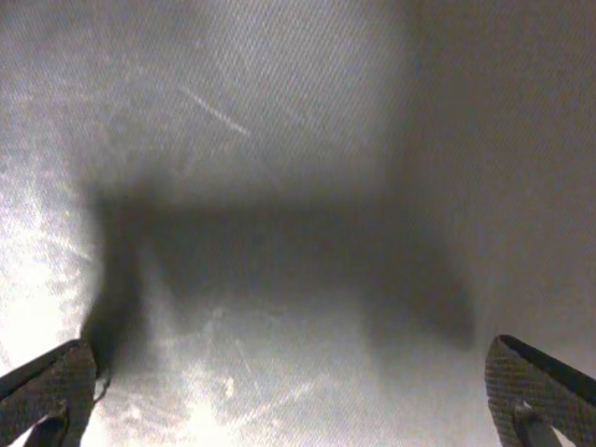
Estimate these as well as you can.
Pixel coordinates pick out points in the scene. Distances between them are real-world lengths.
From the spot at x=445, y=159, how far is the spot at x=524, y=381?
=> 4.7 centimetres
Camera distance of the spot at x=397, y=353?
=> 10.3 centimetres
Give me the depth of the spot at x=78, y=52.
=> 8.3 centimetres
Give the 3D distance separating the spot at x=78, y=52 and the spot at x=397, y=353.
=> 10.2 centimetres
